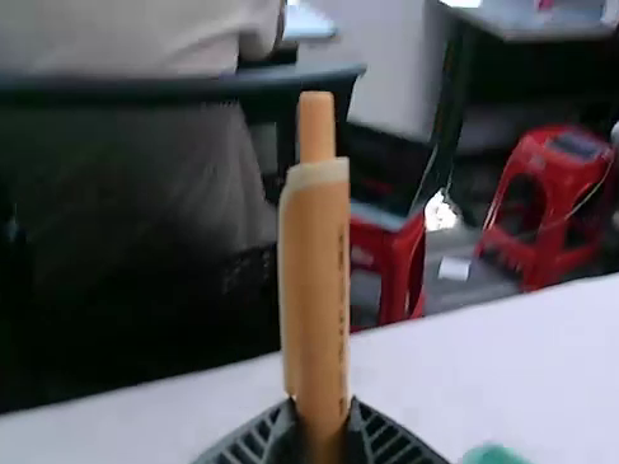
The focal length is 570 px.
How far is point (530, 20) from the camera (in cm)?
194.9
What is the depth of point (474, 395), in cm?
55.5
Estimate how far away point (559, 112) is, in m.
2.511
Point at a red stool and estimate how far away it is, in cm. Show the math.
Pixel: (567, 164)
Edges: (497, 190), (603, 226)
Size in pixels = √((603 - 497)² + (226 - 190)²) = 112 px
Actual size ≈ 38.0 cm
Distance = focal length · actual size / size in pixels = 570 · 38.0 / 112 = 193.4 cm
